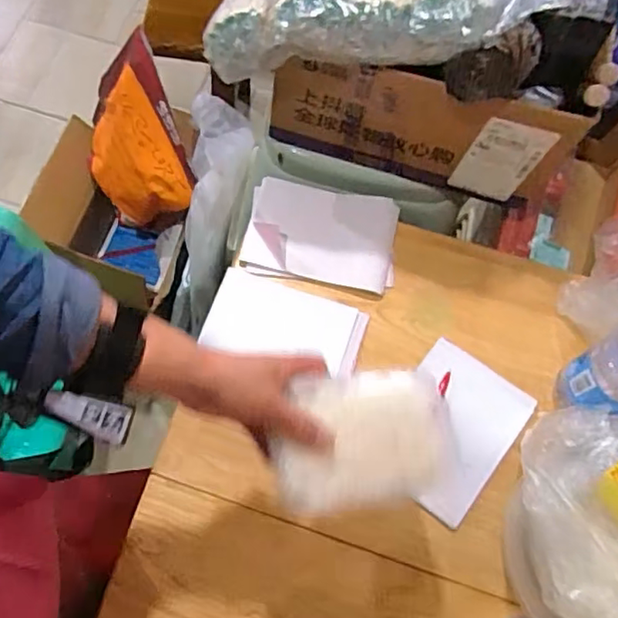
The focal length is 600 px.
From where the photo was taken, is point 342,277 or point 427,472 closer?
point 427,472

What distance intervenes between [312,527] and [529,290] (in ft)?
1.255

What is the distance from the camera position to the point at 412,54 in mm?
624

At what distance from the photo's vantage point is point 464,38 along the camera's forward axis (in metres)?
0.606

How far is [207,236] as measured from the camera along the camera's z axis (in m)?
1.010

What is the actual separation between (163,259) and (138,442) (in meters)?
0.414

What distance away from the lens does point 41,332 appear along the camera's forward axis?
39.1 cm

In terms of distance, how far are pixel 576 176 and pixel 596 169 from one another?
0.033m

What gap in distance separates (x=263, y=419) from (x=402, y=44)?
391 millimetres

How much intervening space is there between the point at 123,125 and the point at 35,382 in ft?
2.672

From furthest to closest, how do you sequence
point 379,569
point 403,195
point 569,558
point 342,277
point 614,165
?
point 614,165, point 403,195, point 342,277, point 379,569, point 569,558

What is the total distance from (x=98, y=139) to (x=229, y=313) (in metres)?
0.707

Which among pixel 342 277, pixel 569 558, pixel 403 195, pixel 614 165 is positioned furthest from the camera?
pixel 614 165

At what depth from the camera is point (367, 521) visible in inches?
24.24

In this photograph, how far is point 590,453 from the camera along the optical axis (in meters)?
0.583

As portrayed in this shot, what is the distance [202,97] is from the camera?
3.979 ft

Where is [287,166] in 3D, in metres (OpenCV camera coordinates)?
(-0.033, -0.193, 0.836)

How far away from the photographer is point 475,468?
0.646m

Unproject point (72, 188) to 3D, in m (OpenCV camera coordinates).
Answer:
(-0.536, -0.271, 1.317)

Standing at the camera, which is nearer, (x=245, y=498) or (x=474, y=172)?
(x=245, y=498)

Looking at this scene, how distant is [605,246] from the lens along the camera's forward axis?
0.666 meters

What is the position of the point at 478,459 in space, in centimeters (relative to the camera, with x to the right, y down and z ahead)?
(17.6, 16.0, 65.0)

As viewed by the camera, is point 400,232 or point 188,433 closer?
point 188,433
